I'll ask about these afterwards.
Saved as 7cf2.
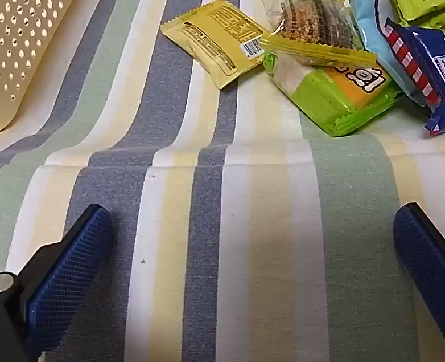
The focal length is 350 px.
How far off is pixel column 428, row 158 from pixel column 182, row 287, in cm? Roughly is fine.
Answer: 11 centimetres
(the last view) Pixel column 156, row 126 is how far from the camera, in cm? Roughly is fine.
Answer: 19 centimetres
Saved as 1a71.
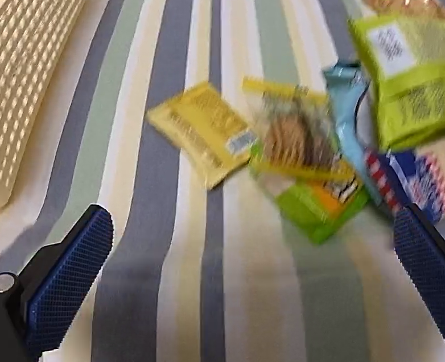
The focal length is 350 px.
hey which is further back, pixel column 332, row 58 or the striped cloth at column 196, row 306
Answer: pixel column 332, row 58
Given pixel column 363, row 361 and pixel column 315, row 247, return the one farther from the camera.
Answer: pixel column 315, row 247
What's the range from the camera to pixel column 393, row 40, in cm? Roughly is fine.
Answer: 17 centimetres
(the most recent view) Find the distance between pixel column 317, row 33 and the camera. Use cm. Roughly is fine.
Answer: 30 centimetres
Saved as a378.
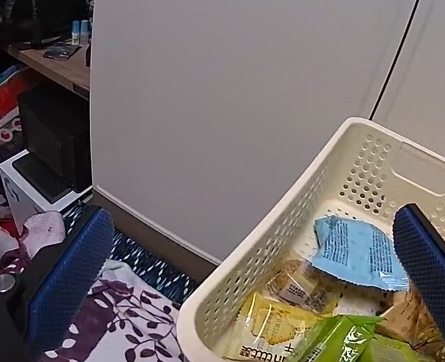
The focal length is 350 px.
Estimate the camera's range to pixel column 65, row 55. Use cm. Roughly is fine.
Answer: 67 centimetres
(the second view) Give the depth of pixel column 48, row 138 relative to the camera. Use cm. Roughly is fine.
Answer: 24 centimetres
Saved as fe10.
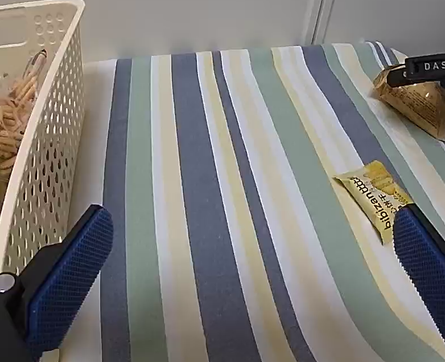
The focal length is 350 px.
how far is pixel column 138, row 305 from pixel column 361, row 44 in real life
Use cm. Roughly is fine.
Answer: 43 centimetres
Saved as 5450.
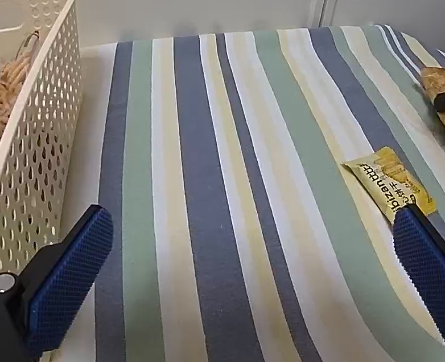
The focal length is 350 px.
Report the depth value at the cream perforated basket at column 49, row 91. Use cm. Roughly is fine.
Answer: 19 centimetres
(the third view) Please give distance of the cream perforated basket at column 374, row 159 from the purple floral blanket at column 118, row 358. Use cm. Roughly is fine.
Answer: 53 centimetres
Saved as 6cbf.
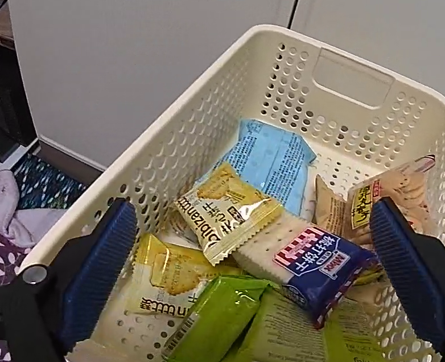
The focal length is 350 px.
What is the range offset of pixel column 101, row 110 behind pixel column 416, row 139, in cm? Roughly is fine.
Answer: 25 centimetres
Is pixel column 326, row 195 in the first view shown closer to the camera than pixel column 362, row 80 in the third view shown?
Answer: yes
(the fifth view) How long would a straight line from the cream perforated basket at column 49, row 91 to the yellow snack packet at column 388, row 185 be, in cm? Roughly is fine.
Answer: 24 centimetres
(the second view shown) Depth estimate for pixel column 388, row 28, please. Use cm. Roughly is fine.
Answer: 17 centimetres
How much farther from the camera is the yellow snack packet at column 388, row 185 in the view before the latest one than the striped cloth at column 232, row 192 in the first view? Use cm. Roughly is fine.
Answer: 12 centimetres
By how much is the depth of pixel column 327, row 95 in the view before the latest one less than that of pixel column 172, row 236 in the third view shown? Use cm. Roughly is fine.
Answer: 35 centimetres
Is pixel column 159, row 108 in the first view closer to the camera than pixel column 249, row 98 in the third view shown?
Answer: yes
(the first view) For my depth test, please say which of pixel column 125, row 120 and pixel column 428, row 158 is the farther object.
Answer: pixel column 125, row 120
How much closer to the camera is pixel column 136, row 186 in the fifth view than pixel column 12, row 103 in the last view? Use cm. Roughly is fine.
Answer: 36 centimetres
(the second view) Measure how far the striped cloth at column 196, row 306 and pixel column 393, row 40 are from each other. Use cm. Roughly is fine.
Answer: 17 centimetres
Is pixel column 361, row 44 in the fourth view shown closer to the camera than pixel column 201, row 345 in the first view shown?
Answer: no
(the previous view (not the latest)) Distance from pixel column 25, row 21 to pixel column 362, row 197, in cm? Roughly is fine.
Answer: 31 centimetres
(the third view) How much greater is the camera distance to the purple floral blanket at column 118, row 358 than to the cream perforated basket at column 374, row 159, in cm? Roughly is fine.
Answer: 22 centimetres
